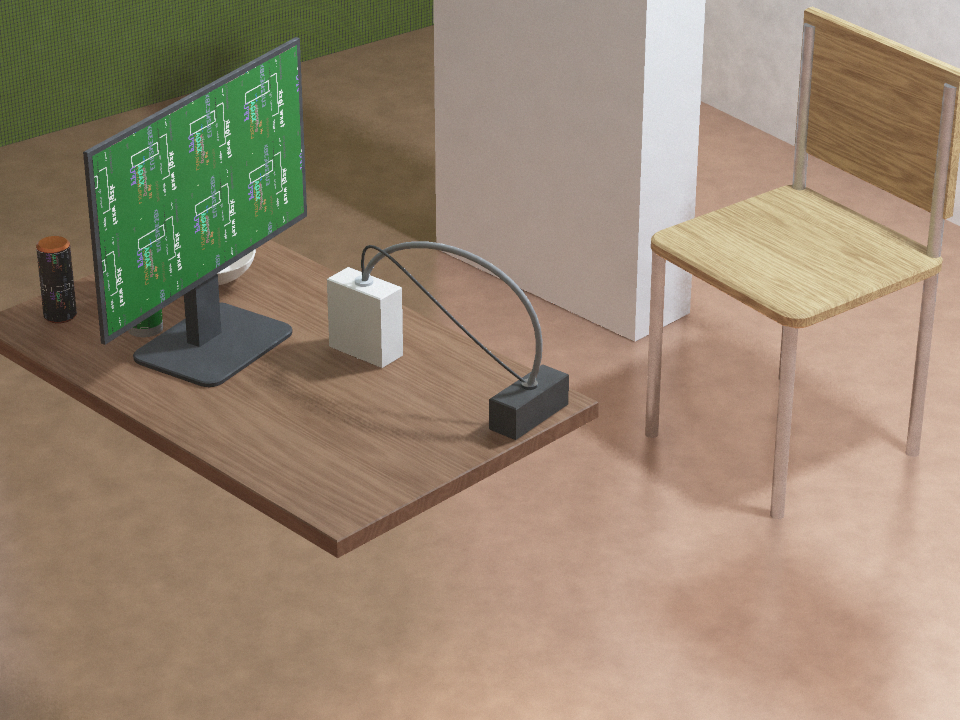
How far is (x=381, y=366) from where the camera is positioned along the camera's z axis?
366.1cm

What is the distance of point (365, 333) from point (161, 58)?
9.541 ft

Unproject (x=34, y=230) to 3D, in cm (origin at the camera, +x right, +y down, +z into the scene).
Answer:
(-108.4, -31.5, 576.2)

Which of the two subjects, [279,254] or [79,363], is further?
[279,254]

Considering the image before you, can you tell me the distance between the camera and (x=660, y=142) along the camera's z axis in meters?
5.079

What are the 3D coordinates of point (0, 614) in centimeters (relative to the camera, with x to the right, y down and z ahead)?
(-89.0, 47.2, 439.6)

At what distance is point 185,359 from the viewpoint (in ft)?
12.038

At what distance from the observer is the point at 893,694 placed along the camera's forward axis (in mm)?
4185

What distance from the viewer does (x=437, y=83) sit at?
544.5 cm

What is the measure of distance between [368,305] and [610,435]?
140.8 centimetres

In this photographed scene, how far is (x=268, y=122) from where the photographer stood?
367.9 centimetres

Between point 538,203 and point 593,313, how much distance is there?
0.910 ft

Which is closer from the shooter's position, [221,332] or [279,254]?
[221,332]

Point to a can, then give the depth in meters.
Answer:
(56,279), 3.746 meters

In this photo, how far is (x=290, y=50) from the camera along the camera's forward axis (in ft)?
12.063

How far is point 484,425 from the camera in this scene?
351.8 centimetres

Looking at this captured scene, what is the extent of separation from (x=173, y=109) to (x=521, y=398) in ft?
2.172
